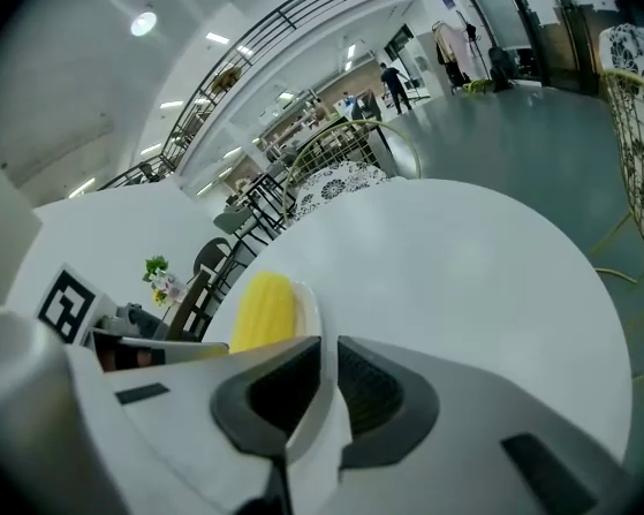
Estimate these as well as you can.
(1) From where this photo was taken, how far away is the spot at pixel <374, 271>?
a: 8.8 centimeters
b: 4.7 centimeters
c: 16.2 centimeters
d: 2.6 centimeters
Solution: c: 16.2 centimeters
(2) From the camera, how far is the spot at pixel <188, 126>?
a: 531.2 centimeters
b: 222.2 centimeters
c: 343.6 centimeters
d: 821.3 centimeters
Solution: c: 343.6 centimeters
(3) Depth-wise, which is further back, the spot at pixel <372, 285> or the spot at pixel <457, 294>?
a: the spot at pixel <457, 294>
b: the spot at pixel <372, 285>
Solution: b: the spot at pixel <372, 285>
(4) Taking the spot at pixel <351, 171> as the closer one, how much farther is the spot at pixel <472, 181>?
a: 31.9 centimeters
b: 22.3 centimeters
c: 45.8 centimeters
Solution: a: 31.9 centimeters
(5) If you measured straight from the spot at pixel <395, 340> to the spot at pixel <374, 271> with a ruler, what would you get?
a: 4.8 centimeters
b: 6.8 centimeters
Solution: b: 6.8 centimeters
(6) Please report the distance between the lens and the spot at pixel <395, 340>.
a: 27.4 centimeters
b: 11.2 centimeters
c: 17.5 centimeters
d: 7.2 centimeters
Solution: b: 11.2 centimeters
